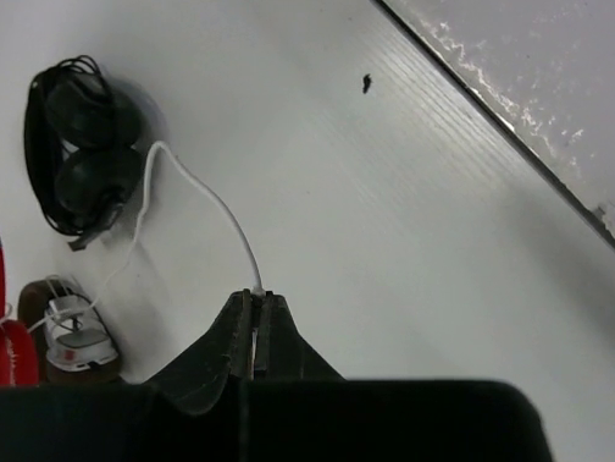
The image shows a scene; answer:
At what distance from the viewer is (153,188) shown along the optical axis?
46.6 cm

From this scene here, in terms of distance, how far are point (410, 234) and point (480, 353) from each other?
9.1 cm

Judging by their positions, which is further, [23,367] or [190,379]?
[23,367]

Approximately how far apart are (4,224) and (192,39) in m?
0.443

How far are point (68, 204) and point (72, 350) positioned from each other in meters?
0.170

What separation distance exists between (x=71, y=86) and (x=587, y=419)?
46.9 centimetres

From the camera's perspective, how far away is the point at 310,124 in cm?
35.8

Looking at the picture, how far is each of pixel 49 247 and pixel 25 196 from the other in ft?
0.258

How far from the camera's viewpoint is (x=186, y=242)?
0.452 metres

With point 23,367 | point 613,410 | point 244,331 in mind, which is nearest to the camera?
point 244,331

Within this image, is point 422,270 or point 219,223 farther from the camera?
point 219,223

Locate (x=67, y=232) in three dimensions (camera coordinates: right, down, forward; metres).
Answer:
(-0.254, 0.002, 0.493)

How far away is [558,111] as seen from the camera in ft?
0.871

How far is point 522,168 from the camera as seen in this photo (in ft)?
0.936

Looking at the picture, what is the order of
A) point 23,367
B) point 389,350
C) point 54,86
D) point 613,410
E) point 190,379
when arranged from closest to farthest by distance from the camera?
point 190,379, point 613,410, point 389,350, point 23,367, point 54,86

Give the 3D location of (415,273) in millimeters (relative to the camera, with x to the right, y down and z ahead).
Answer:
(74, 29, 332)

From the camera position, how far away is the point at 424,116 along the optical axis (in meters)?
0.312

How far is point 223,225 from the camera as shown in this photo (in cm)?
42.2

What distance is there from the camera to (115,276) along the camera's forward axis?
1.723 feet

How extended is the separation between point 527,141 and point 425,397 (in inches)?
10.87

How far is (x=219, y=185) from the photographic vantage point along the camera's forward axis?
417 mm

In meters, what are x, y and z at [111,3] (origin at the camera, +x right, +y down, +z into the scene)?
(-0.189, -0.219, 0.455)

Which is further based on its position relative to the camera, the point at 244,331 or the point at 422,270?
the point at 422,270
